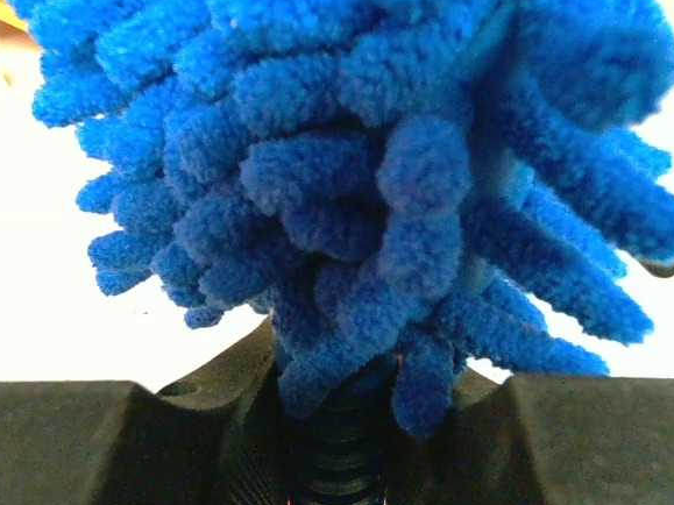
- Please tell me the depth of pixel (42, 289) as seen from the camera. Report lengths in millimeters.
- 267 mm.
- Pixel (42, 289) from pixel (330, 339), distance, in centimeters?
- 26.1 cm.
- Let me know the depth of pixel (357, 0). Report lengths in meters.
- 0.049 m.
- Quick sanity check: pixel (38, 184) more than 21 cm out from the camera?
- Yes.
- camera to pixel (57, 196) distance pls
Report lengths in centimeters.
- 31.1 cm.
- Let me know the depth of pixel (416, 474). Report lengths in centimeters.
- 6.9 cm.
